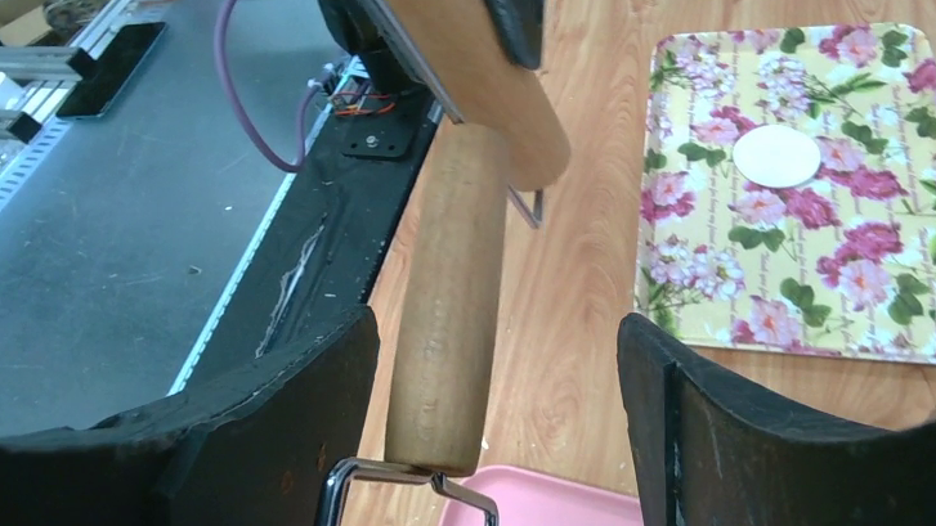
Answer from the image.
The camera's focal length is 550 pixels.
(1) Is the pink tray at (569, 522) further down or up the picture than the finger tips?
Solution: down
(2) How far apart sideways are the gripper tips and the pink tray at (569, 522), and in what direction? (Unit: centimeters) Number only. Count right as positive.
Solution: 3.7
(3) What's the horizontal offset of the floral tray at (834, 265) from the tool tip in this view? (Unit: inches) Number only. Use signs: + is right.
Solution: 8.6
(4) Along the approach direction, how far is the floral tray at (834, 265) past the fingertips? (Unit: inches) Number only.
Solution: 5.9
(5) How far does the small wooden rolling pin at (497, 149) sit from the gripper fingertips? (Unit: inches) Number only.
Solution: 1.8
